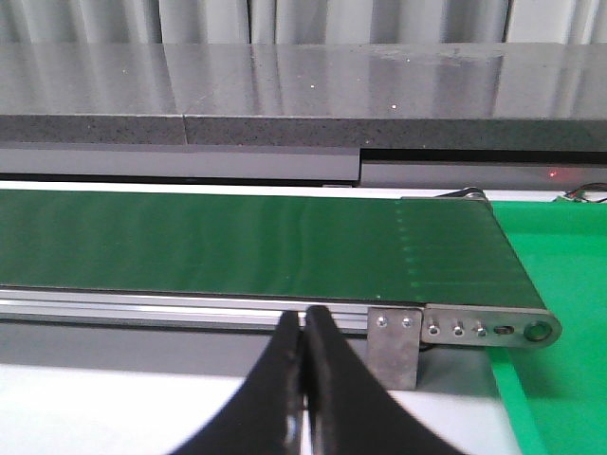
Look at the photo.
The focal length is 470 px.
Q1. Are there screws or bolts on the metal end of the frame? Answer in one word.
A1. Yes

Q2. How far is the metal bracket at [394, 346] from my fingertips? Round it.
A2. 0.20 m

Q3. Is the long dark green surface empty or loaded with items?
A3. Empty

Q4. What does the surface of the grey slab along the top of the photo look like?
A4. It is mottled grey, like stone, with some lighter streaks.

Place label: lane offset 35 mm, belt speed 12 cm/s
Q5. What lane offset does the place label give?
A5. 35 mm

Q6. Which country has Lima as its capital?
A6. Peru

